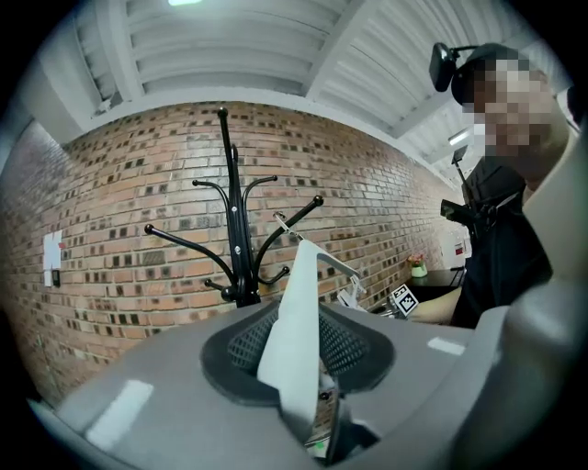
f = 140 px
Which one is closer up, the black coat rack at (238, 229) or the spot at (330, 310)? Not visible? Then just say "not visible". the spot at (330, 310)
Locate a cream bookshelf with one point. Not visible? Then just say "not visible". not visible
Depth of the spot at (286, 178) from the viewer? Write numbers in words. sixty-eight centimetres
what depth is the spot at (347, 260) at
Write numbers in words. seventy centimetres
